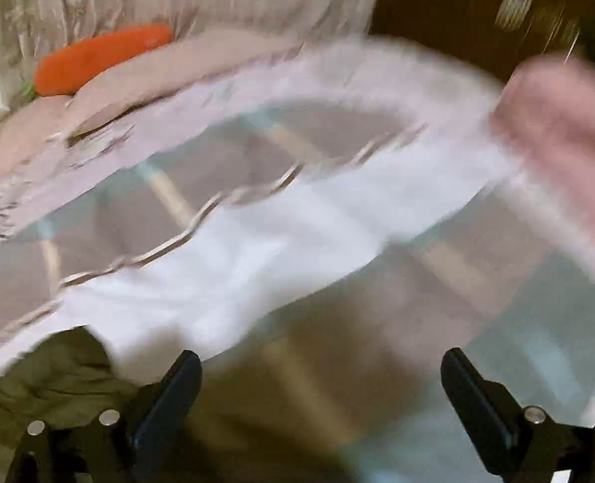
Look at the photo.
Seen from the camera, the point at (541,74) lies at a depth of 348mm.
The point at (514,81) sits 403mm from the camera.
The estimated depth of the point at (113,179) from the camera is 398mm.
